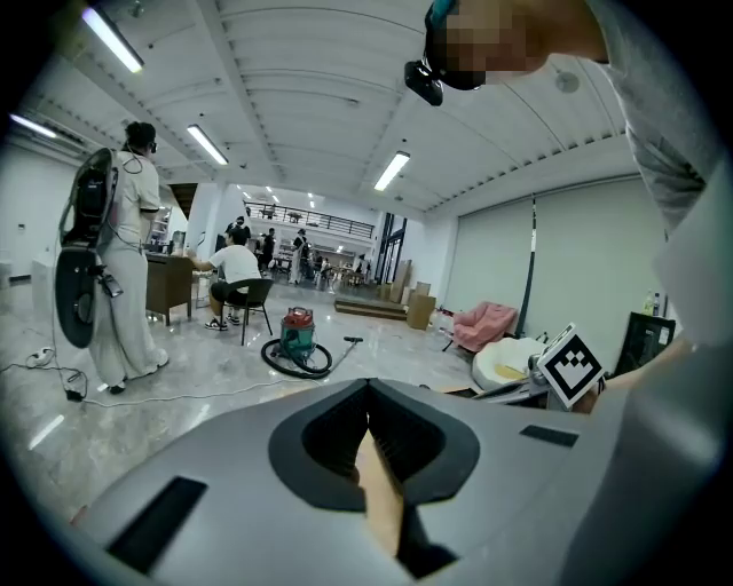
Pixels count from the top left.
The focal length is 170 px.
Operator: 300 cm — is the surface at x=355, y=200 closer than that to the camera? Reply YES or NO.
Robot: NO
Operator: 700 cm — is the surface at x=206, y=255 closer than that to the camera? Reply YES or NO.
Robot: YES
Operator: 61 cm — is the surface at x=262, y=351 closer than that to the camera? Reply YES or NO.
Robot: NO
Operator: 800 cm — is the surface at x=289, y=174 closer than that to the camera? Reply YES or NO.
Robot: YES
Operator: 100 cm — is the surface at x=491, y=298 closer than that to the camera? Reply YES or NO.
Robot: NO
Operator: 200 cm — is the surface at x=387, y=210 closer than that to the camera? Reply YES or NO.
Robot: NO
